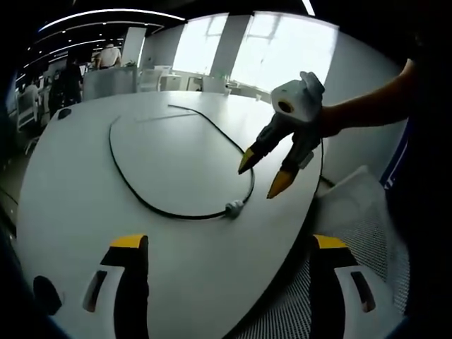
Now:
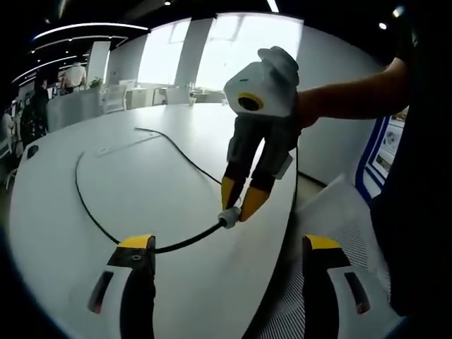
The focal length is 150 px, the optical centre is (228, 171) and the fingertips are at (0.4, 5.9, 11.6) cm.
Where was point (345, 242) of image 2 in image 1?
[365, 228]
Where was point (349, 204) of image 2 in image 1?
[370, 192]
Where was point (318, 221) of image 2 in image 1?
[340, 206]
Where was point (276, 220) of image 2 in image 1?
[300, 202]
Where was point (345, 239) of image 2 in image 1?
[366, 225]
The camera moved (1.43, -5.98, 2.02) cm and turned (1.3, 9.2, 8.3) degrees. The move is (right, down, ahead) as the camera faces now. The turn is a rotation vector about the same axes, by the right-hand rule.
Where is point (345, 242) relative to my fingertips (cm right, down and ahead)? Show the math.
Same point in image 1: (365, 228)
Lens distortion: too large to triangulate
Depth ≈ 18.6 cm
Right of the camera ≈ 21.1 cm
Down from the camera ≈ 12.8 cm
Offset = (right, down, depth) - fingertips = (21.1, 12.8, 18.6) - (0.4, 5.9, 11.6) = (20.7, 6.9, 7.0) cm
Would closing now pinch that exact spot? no
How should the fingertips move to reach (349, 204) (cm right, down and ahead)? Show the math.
Same point in image 1: (370, 192)
Lens distortion: too large to triangulate
Depth ≈ 22.8 cm
Right of the camera ≈ 24.9 cm
Down from the camera ≈ 6.8 cm
Offset = (right, down, depth) - fingertips = (24.9, 6.8, 22.8) - (0.4, 5.9, 11.6) = (24.5, 0.9, 11.2) cm
Would closing now pinch that exact spot? no
